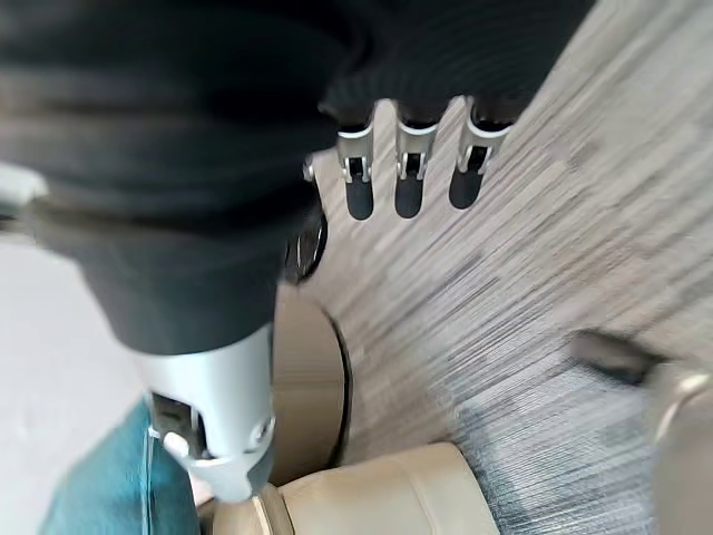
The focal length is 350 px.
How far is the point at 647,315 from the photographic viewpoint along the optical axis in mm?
522

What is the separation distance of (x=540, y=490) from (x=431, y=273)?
1.477ft

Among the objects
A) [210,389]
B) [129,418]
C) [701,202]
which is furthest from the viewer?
[701,202]

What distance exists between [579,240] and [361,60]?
68.5 cm

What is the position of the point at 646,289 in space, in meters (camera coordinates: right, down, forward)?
(0.459, 0.007, 0.528)

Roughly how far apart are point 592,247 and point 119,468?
0.72m

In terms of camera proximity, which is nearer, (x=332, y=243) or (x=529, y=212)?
(x=529, y=212)

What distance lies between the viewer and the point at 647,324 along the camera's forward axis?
0.52 metres

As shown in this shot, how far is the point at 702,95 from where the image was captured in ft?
1.65

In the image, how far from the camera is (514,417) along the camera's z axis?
64.2cm

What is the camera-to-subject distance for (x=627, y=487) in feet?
1.68

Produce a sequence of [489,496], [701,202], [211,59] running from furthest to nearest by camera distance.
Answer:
[489,496], [701,202], [211,59]

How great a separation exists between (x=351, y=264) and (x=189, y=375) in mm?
962

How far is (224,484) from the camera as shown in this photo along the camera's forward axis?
0.301 feet

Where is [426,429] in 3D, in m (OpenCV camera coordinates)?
(0.187, 0.316, 0.766)

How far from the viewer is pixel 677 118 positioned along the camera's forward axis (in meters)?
0.53

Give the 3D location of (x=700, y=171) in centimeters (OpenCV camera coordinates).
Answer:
(51.7, -16.3, 49.9)

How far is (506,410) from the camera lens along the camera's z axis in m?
0.65

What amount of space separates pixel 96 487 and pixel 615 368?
0.67 meters

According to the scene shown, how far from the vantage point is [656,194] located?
1.750ft

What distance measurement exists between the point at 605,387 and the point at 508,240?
0.973 ft

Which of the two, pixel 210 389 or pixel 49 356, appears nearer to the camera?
pixel 210 389

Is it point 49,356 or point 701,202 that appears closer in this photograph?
point 701,202
